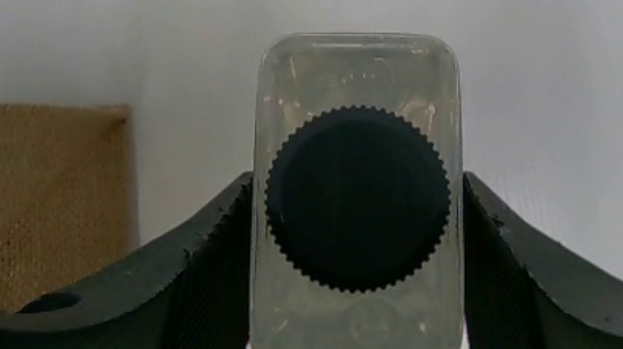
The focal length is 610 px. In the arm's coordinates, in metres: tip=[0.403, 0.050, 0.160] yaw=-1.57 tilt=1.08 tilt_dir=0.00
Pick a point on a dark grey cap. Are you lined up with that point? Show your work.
Dark grey cap: pixel (359, 199)
Where the gripper would land if it went straight down: (359, 185)
Offset right in the picture ≈ 0.001 m
Offset up in the picture ≈ -0.005 m
Picture right, in the arm's axes = (cos(yaw), sin(yaw)) = (cos(-1.57), sin(-1.57)) = (0.001, -1.000)
Picture up, in the arm's axes = (-sin(yaw), cos(yaw)) = (1.000, 0.001)
Move = offset right * picture right + offset up * picture up = 0.001 * (0.001, -1.000) + (-0.005) * (1.000, 0.001) = (-0.005, -0.001) m
Target = tip + move = (0.403, 0.050) + (-0.005, -0.001) = (0.398, 0.049) m
Length of the move = sqrt((-0.005)^2 + (-0.001)^2) = 0.005 m
Lined up (within 0.02 m)? 0.005 < 0.02, so yes
